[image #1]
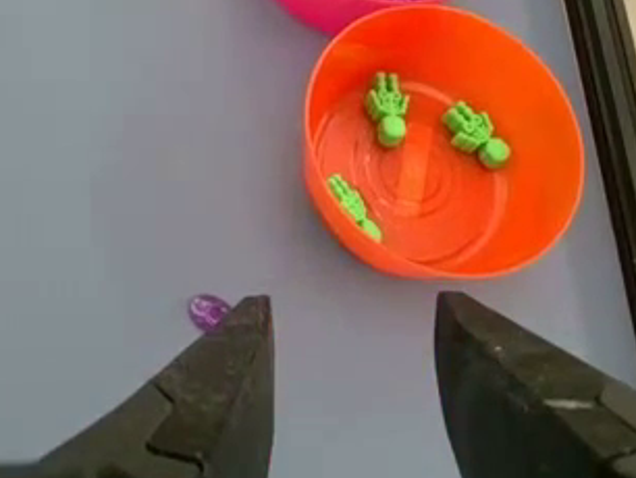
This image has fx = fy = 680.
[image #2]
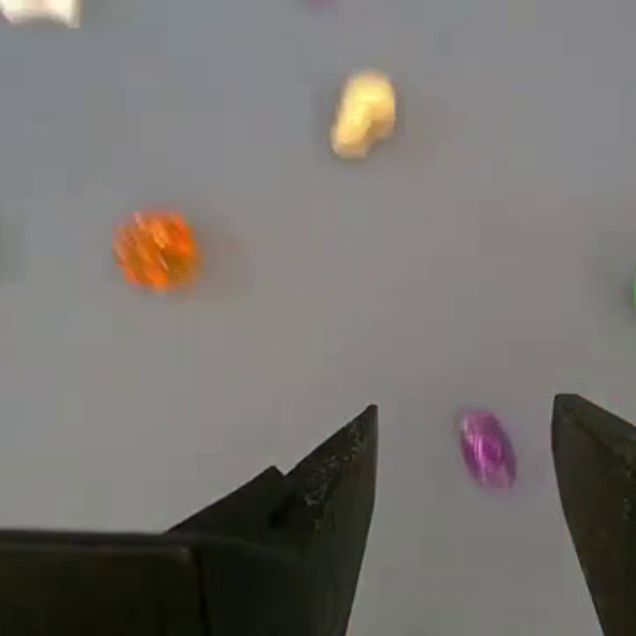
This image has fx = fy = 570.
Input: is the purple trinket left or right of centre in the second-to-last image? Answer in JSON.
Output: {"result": "left"}
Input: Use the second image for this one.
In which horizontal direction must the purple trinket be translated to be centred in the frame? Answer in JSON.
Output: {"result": "left"}
